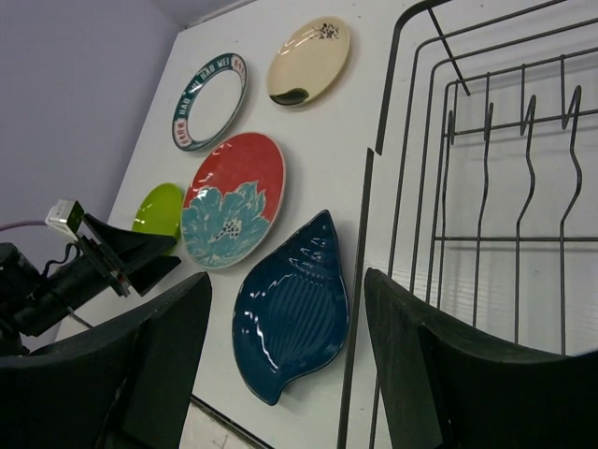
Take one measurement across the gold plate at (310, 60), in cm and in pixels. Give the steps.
Actual size ≈ 15.0 cm
Edge pixels: (272, 99), (346, 25)
Apparent size = √((346 − 272)² + (99 − 25)²) = 105 px
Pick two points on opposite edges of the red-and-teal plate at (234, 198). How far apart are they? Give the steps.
Actual size ≈ 21.0 cm
Edge pixels: (199, 264), (267, 137)
Apparent size = √((267 − 199)² + (264 − 137)²) = 144 px
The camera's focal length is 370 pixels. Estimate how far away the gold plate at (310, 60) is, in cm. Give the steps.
Depth = focal length × actual size ÷ apparent size = 370 × 15.0 ÷ 105 = 52.9 cm
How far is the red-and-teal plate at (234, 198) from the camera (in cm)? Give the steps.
Depth = focal length × actual size ÷ apparent size = 370 × 21.0 ÷ 144 = 54.0 cm
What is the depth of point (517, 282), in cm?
31.1
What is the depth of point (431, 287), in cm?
35.5
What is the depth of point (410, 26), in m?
0.468
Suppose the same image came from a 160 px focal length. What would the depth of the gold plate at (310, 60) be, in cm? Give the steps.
Depth = focal length × actual size ÷ apparent size = 160 × 15.0 ÷ 105 = 22.9 cm
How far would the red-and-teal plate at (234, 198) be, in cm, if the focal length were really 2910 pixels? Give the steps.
Depth = focal length × actual size ÷ apparent size = 2910 × 21.0 ÷ 144 = 424.4 cm
